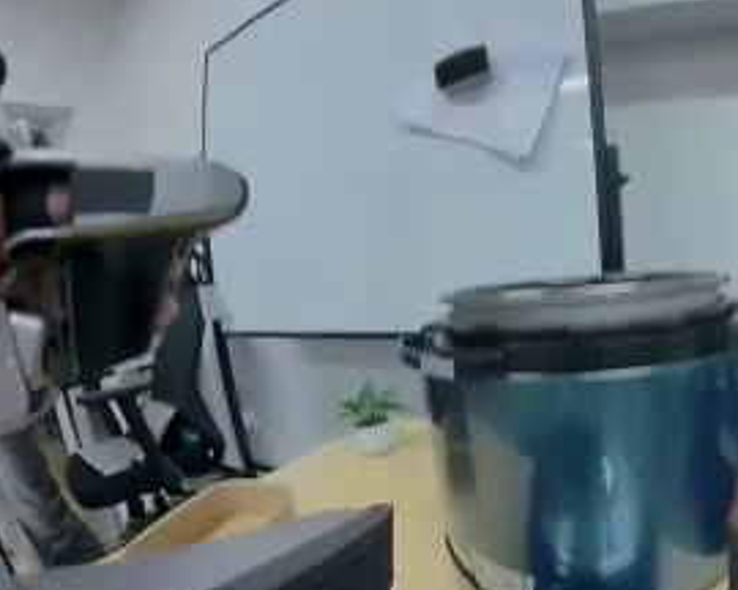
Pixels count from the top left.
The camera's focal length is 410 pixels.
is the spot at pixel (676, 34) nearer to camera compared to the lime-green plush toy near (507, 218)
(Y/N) not in this picture
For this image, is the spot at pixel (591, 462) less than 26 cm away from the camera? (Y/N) Y
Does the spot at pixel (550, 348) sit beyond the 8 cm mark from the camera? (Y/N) Y
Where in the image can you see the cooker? (597, 438)
